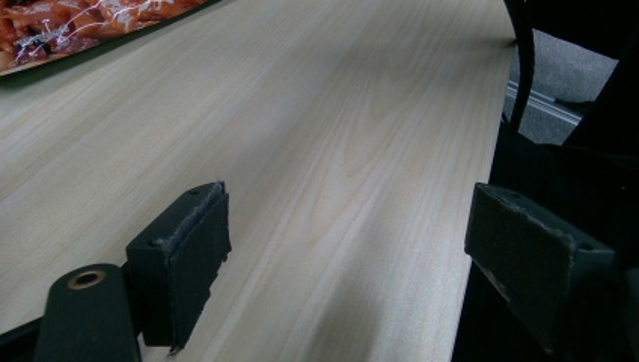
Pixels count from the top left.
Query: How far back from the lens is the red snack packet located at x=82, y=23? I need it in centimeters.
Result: 17.9 cm
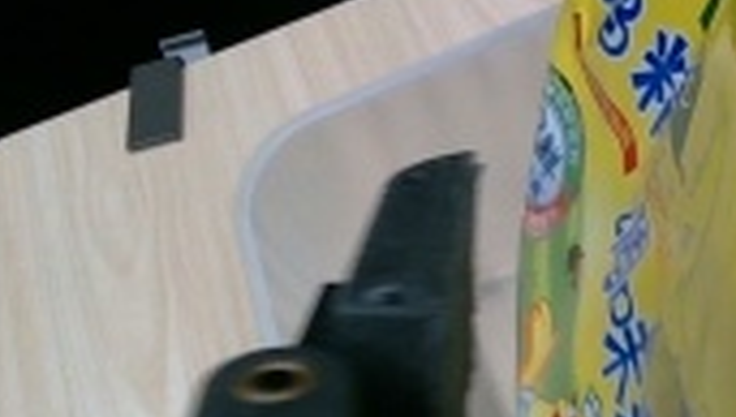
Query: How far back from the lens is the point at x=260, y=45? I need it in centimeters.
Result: 39.4 cm
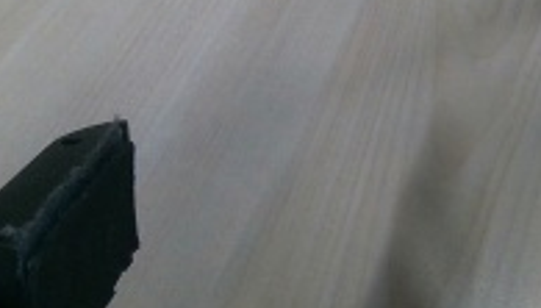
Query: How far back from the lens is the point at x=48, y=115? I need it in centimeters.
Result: 15.2 cm
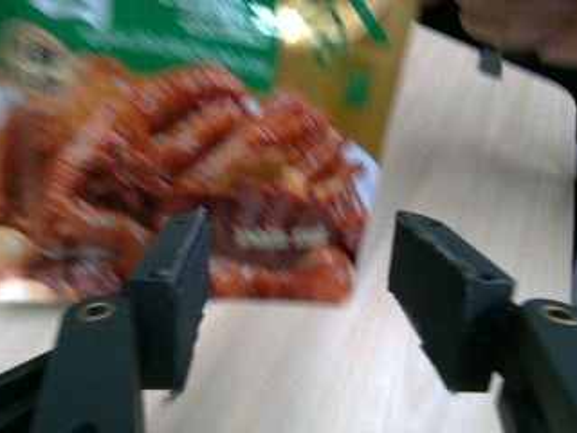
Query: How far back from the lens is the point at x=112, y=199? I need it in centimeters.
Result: 15.1 cm
